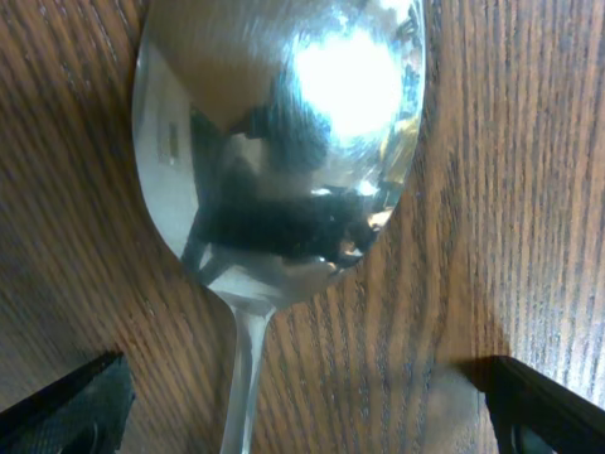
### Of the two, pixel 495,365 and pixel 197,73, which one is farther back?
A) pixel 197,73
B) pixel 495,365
B)

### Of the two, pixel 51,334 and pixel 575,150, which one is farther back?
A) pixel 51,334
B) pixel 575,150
A)

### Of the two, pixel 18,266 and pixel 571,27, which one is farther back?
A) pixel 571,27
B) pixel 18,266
B)

